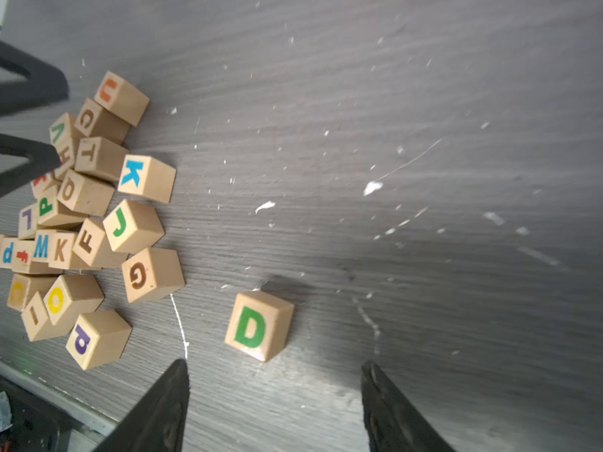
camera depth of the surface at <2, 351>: 26.8 centimetres
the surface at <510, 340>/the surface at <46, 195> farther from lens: The surface at <46, 195>
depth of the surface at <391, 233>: 15.7 centimetres
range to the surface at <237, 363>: 17.5 centimetres
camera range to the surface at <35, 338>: 20.9 centimetres
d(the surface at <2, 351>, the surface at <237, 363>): 31.9 centimetres
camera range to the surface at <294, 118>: 18.9 centimetres
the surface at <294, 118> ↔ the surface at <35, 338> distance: 28.9 centimetres
